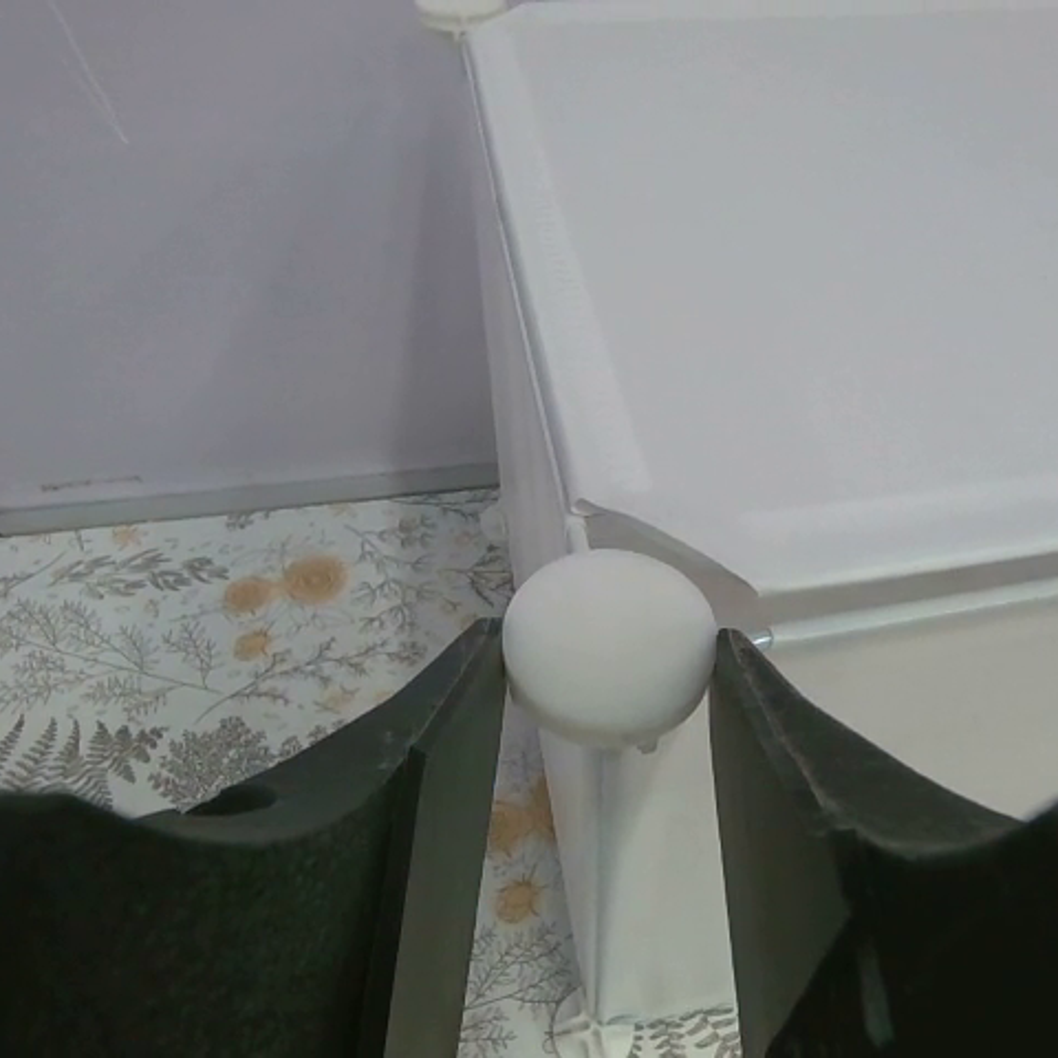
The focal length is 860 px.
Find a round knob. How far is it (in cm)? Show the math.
Pixel: (607, 629)
Endpoints: (503, 635), (713, 661)
Apparent span = sqrt((713 - 503)^2 + (661 - 635)^2) = 212 px
Real span: about 3.3 cm
Depth = focal length * real span / apparent span = 860 * 3.3 / 212 = 13.4 cm
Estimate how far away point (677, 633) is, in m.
0.135
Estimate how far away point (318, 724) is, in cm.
47.3
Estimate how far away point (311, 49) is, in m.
0.402
